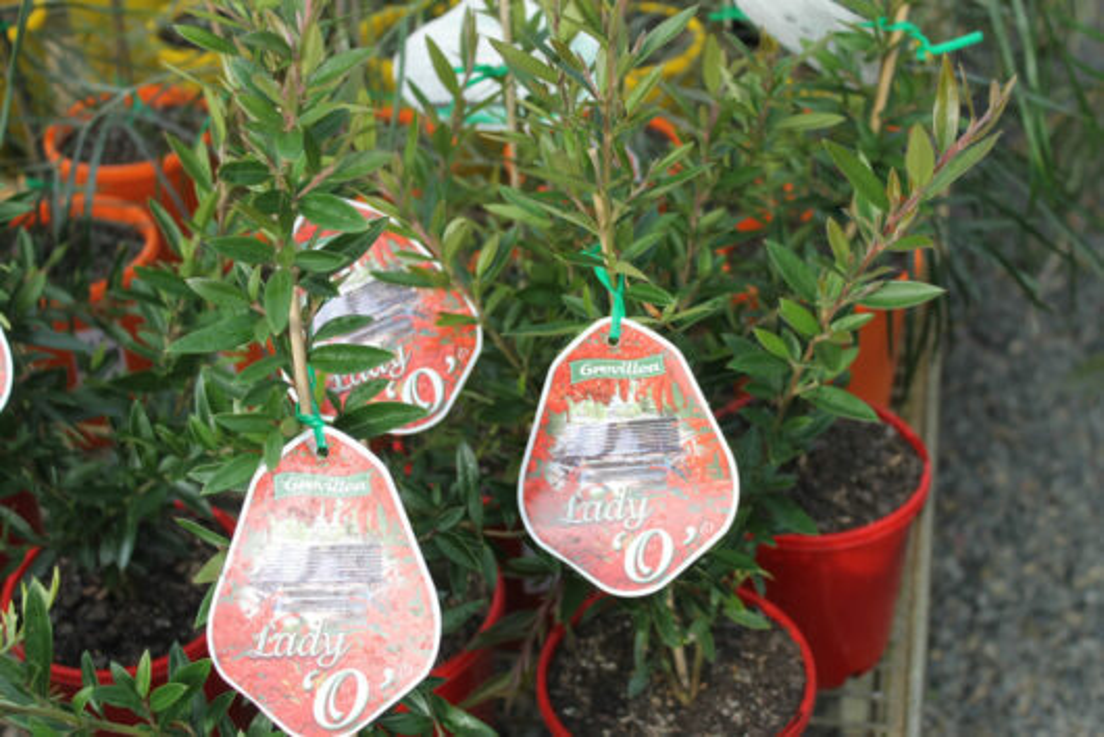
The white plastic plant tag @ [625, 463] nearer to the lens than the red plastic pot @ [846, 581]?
Yes
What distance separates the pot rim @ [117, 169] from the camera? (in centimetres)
139.8cm
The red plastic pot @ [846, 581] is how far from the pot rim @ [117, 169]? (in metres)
0.649m
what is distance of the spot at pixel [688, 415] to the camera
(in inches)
33.1in
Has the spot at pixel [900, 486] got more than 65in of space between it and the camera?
No
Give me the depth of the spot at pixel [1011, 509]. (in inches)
55.4in
